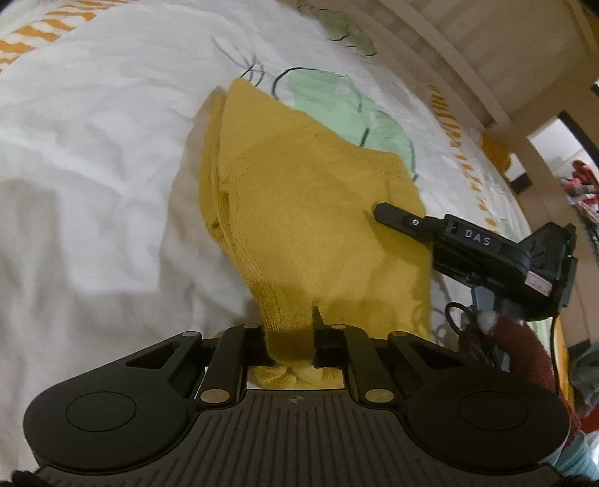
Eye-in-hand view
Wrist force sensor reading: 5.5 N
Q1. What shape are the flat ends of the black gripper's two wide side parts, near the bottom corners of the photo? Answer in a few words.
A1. Rounded

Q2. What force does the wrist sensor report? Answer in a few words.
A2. 5.5 N

Q3. What's the range from the camera to the spot at pixel (408, 116), in cm? Number only.
A3. 49.4

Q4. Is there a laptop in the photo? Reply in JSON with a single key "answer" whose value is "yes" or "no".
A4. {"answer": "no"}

Q5. For this image, determine the depth of the mustard-yellow knitted garment at (307, 210). Report lengths in cm. Number only.
A5. 18.0

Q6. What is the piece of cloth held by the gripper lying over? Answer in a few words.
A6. A white patterned sheet

